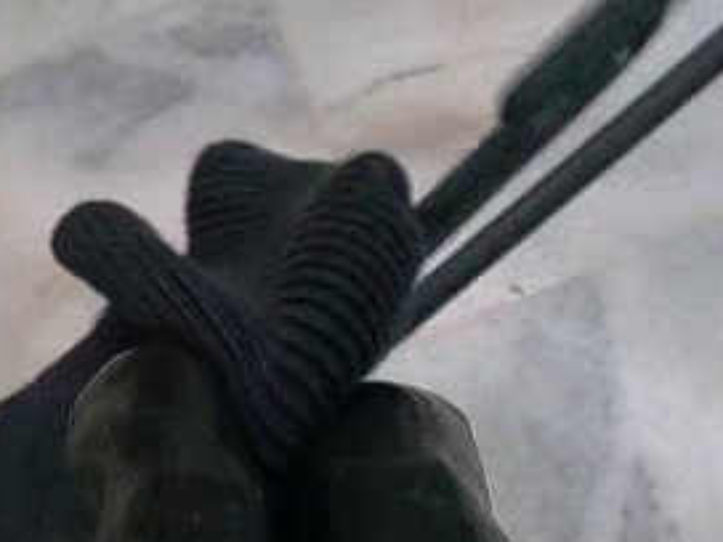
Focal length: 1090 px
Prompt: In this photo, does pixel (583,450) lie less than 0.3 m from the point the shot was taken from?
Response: No

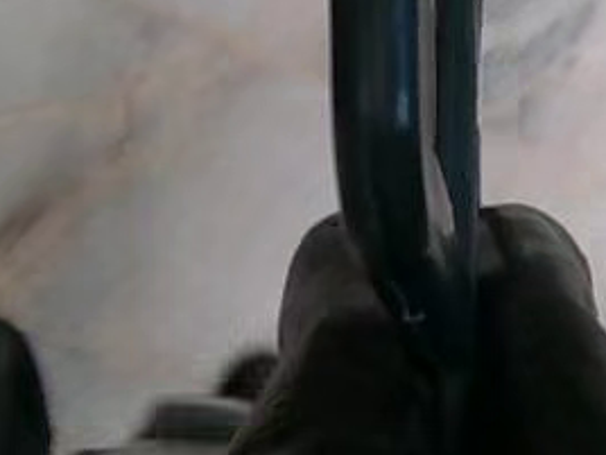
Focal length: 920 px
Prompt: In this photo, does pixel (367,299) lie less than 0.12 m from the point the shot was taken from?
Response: Yes

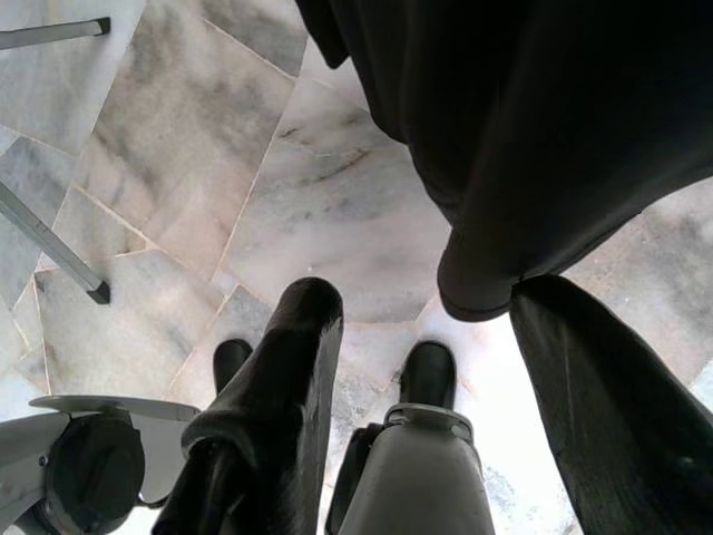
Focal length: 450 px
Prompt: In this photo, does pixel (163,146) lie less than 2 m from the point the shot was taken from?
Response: Yes

